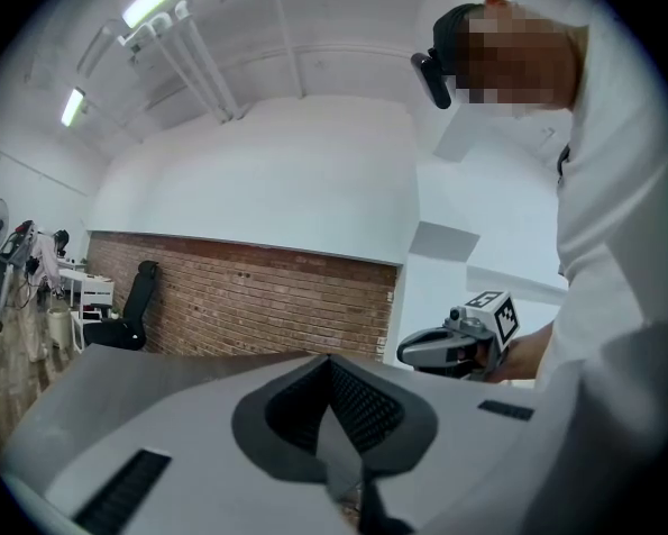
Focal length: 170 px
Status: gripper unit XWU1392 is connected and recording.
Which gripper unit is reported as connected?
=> XWU1392
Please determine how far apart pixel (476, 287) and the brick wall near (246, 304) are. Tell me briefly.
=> Straight-line distance, pixel (476, 287) to the brick wall near (246, 304): 1.666 m.
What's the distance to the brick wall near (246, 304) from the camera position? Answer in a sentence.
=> The camera depth at the brick wall near (246, 304) is 1.148 m.
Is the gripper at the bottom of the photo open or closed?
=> It appears closed or nearly closed.
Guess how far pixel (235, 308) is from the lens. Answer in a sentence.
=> In this image, the depth of pixel (235, 308) is roughly 1.144 m.
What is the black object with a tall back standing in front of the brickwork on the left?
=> An office chair.
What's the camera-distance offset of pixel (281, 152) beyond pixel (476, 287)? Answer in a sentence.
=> From the camera, pixel (281, 152) is more distant than pixel (476, 287) by 0.168 m.
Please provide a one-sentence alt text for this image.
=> A wide-angle gripper camera view shows a person in white holding a handheld device in a white-walled room with exposed brickwork.
